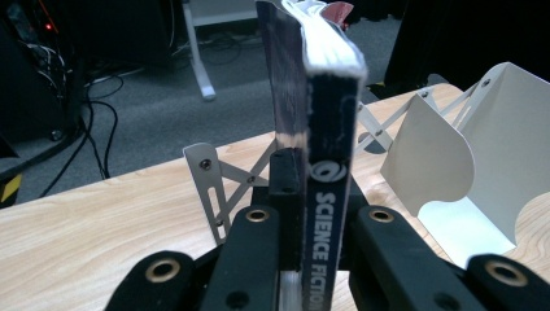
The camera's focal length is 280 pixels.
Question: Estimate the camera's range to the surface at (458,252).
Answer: Looks like 12.9 in.

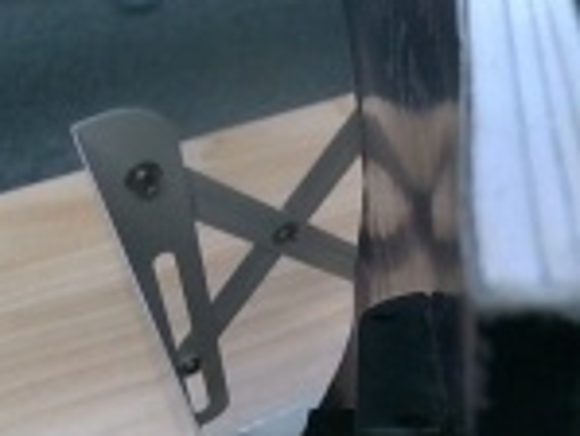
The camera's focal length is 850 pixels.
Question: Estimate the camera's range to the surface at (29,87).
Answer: Looks like 56.2 in.

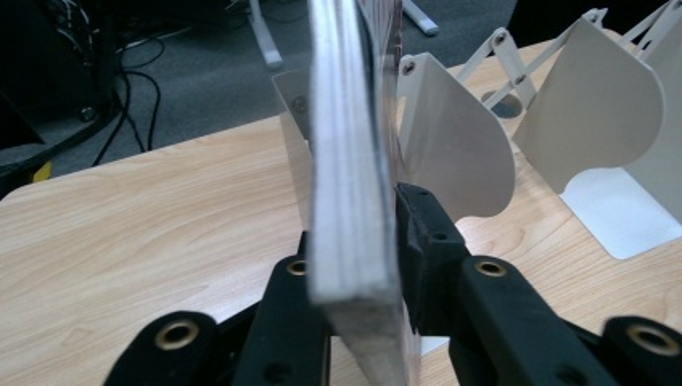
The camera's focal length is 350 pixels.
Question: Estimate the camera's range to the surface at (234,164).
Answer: Looks like 14.6 in.

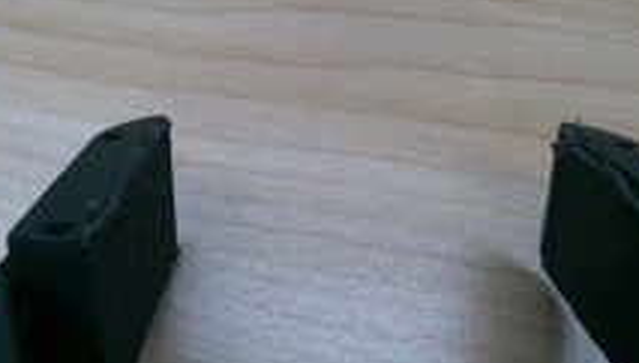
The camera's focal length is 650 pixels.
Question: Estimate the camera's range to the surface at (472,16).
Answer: Looks like 5.7 in.

